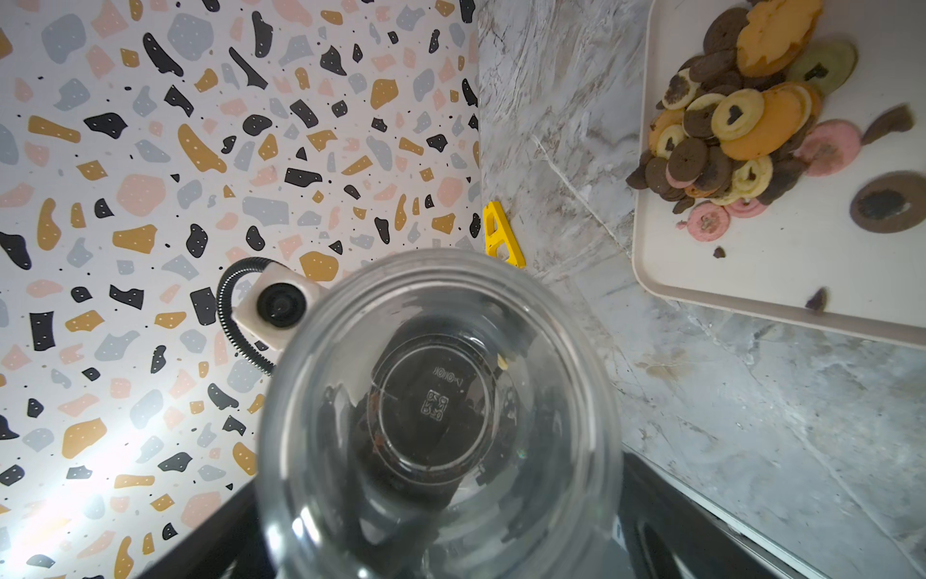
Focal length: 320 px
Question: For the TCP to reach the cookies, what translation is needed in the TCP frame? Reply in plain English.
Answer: Looks like 19.7 centimetres to the right, 8.1 centimetres up and 18.8 centimetres forward.

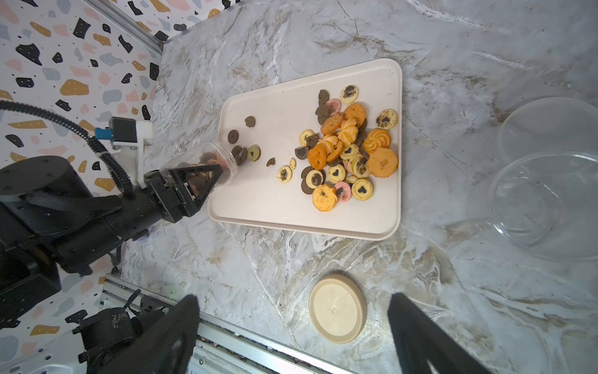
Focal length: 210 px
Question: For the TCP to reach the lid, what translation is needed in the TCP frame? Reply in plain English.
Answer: Looks like 6.0 centimetres to the right, 18.8 centimetres down and 13.2 centimetres forward.

